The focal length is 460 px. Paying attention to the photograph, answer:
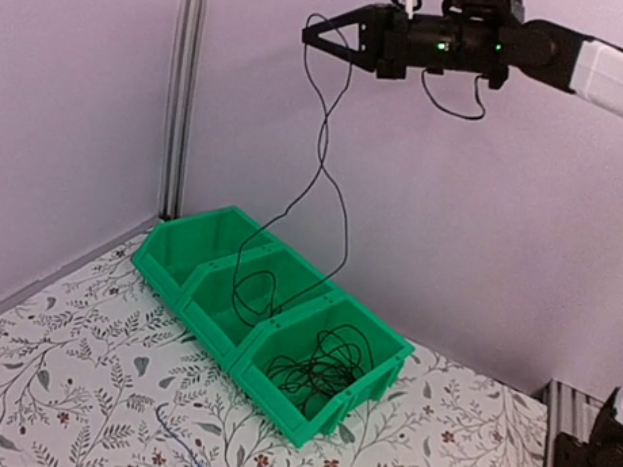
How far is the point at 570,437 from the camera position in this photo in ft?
1.775

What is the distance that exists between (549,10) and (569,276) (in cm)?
36.1

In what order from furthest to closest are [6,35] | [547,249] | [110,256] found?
[110,256]
[547,249]
[6,35]

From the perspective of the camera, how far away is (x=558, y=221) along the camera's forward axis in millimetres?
577

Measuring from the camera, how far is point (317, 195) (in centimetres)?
71.5

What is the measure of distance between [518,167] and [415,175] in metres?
0.146

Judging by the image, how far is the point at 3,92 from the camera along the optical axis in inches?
16.95

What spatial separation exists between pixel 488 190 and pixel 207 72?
467 millimetres

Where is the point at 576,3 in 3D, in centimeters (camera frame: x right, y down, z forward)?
(33.3, -28.5, 46.4)

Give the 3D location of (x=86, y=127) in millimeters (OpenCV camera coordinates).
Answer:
(-311, -151, 580)

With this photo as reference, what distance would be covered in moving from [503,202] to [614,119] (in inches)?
7.59

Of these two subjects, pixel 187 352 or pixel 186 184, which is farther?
pixel 186 184

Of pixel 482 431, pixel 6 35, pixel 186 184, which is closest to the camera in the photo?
pixel 6 35

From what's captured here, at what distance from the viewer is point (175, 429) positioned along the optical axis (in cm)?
43.9

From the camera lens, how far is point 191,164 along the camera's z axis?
791 millimetres

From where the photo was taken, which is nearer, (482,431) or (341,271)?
(482,431)

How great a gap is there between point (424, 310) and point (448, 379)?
5.26 inches

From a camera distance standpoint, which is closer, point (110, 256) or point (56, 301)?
point (56, 301)

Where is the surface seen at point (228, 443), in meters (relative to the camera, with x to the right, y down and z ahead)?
(-0.084, 0.220, 0.443)

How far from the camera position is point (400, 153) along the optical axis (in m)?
0.637

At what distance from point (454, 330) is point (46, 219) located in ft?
2.093

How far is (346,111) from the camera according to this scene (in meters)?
0.645

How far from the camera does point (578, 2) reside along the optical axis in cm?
46.2
